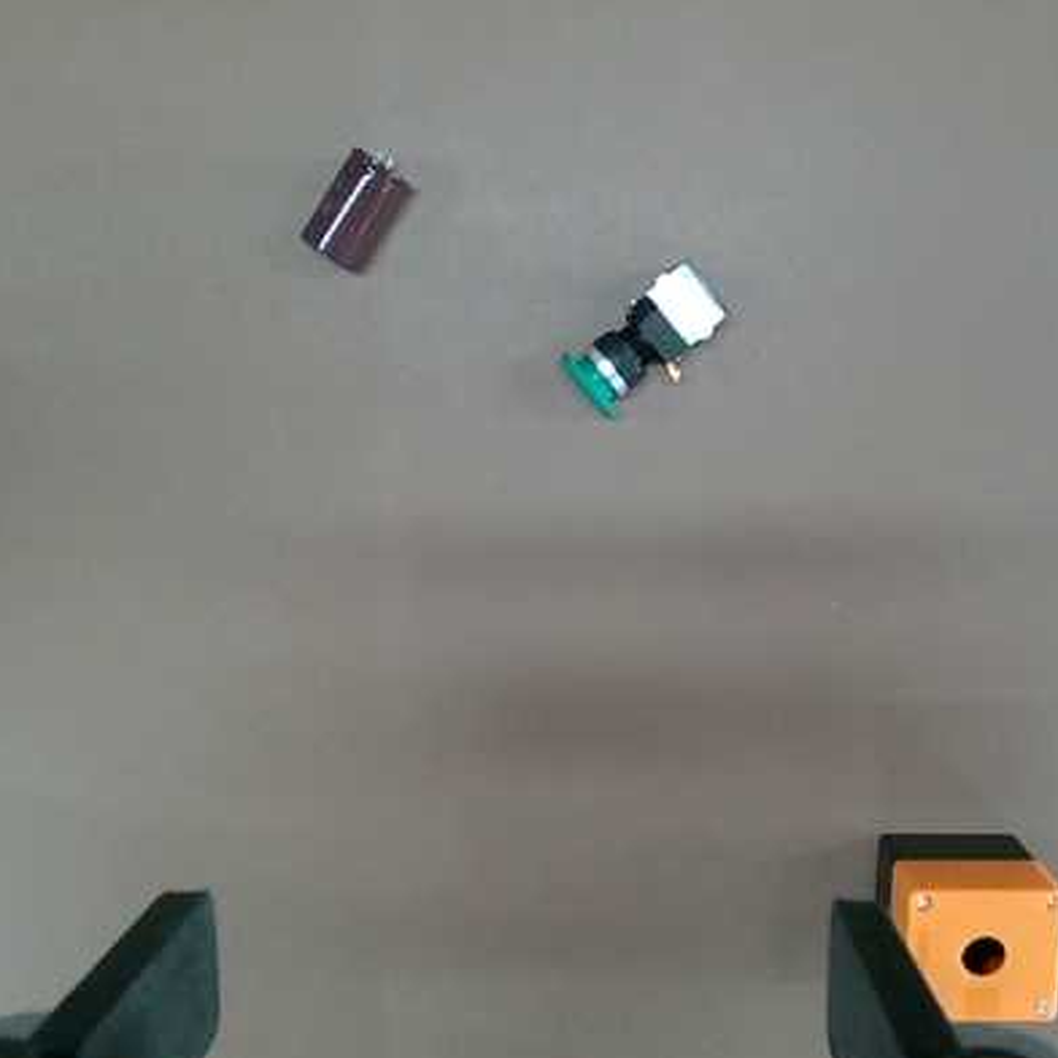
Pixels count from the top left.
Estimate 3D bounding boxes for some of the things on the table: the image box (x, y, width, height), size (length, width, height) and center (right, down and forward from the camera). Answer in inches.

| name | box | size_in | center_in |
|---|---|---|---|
| dark brown cylindrical capacitor | [302, 148, 108, 125] | [2.1, 1.2, 0.9] | [-3.2, -6.0, 20.1] |

